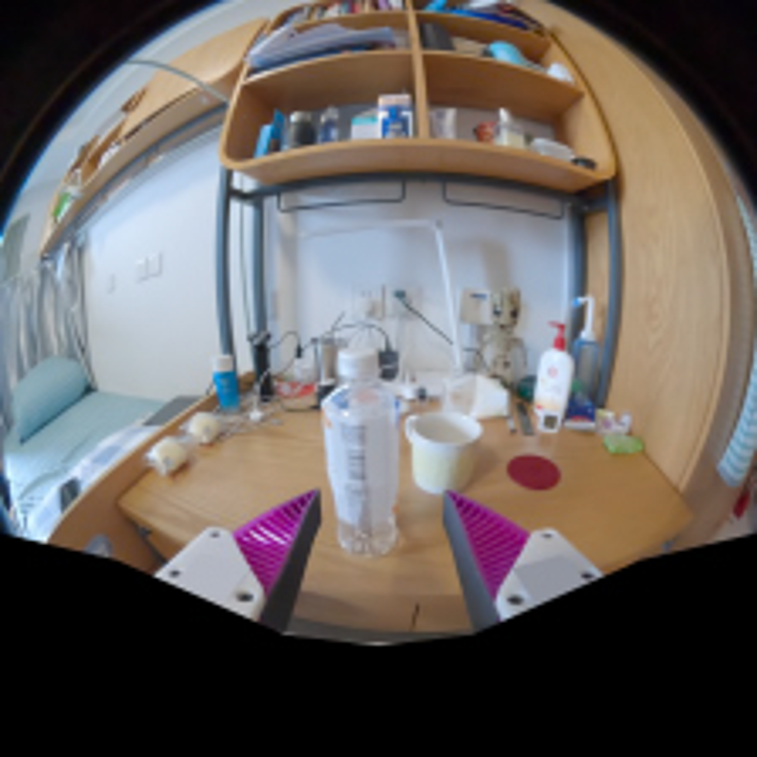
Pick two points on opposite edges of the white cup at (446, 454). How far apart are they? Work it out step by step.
Physical size ≈ 7.7 cm
Edges: (413, 454), (478, 454)
Size in the image = 478 - 413 = 65 px
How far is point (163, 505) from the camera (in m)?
0.293
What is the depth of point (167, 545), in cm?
23.1
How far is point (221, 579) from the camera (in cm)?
6.1
